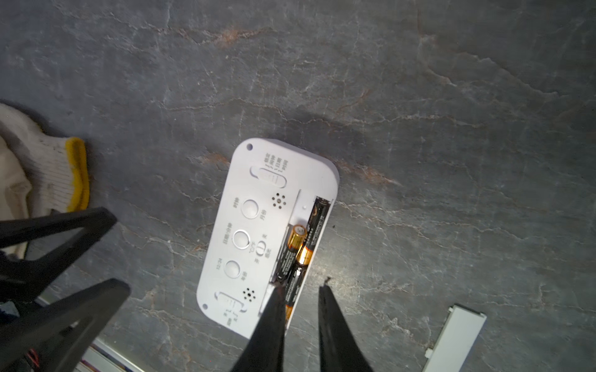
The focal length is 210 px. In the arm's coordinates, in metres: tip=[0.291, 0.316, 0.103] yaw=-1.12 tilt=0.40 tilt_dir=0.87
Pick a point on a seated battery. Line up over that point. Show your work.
Seated battery: pixel (318, 215)
Going straight down, the gripper lands at: (312, 253)
Gap right in the picture ~ 0.003 m
Gap up in the picture ~ 0.025 m
Picture right, in the arm's axes = (cos(yaw), sin(yaw)) = (cos(-1.12), sin(-1.12)) = (0.436, -0.900)
Picture up, in the arm's axes = (-sin(yaw), cos(yaw)) = (0.900, 0.436)
Move = gap right * picture right + gap up * picture up = 0.003 * (0.436, -0.900) + 0.025 * (0.900, 0.436) = (0.024, 0.008) m
Goal = tip + move = (0.291, 0.316) + (0.024, 0.008) = (0.315, 0.324) m
Distance to move = sqrt(0.024**2 + 0.008**2) = 0.025 m
Lined up already (within 0.02 m)? 0.025 >= 0.02, so no
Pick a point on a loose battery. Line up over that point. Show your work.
Loose battery: pixel (292, 250)
Going straight down, the gripper lands at: (312, 253)
Gap right in the picture ~ -0.013 m
Gap up in the picture ~ 0.002 m
Picture right, in the arm's axes = (cos(yaw), sin(yaw)) = (cos(-1.12), sin(-1.12)) = (0.436, -0.900)
Picture up, in the arm's axes = (-sin(yaw), cos(yaw)) = (0.900, 0.436)
Move = gap right * picture right + gap up * picture up = -0.013 * (0.436, -0.900) + 0.002 * (0.900, 0.436) = (-0.004, 0.013) m
Goal = tip + move = (0.291, 0.316) + (-0.004, 0.013) = (0.287, 0.329) m
Distance to move = sqrt((-0.004)**2 + 0.013**2) = 0.014 m
Lined up already (within 0.02 m)? 0.014 < 0.02, so yes
